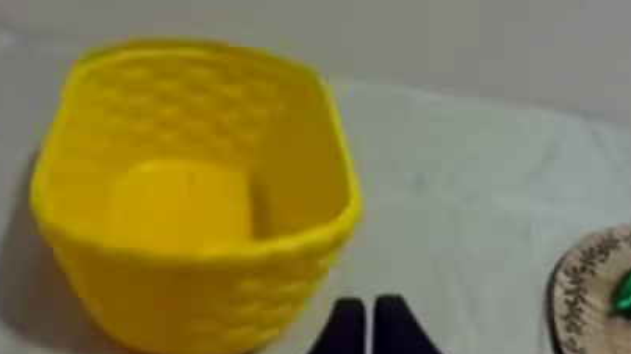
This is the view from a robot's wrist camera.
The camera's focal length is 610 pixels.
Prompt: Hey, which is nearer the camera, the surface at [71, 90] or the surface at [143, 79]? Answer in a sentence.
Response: Checking the surface at [71, 90] against the surface at [143, 79], the one with less depth is the surface at [71, 90].

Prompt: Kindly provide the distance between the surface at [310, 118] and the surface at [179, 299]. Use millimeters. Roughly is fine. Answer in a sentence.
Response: The distance from the surface at [310, 118] to the surface at [179, 299] is 193 mm.

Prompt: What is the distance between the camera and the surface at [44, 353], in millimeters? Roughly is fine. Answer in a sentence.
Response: The surface at [44, 353] has a depth from the camera of 352 mm.

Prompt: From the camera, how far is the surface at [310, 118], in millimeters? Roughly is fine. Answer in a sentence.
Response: From where the picture was taken, the surface at [310, 118] is about 456 mm away.

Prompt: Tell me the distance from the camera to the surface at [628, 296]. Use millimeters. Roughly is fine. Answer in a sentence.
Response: The surface at [628, 296] lies at roughly 457 mm from the camera.

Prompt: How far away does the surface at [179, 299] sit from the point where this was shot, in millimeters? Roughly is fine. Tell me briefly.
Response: The surface at [179, 299] sits 313 mm from the camera.

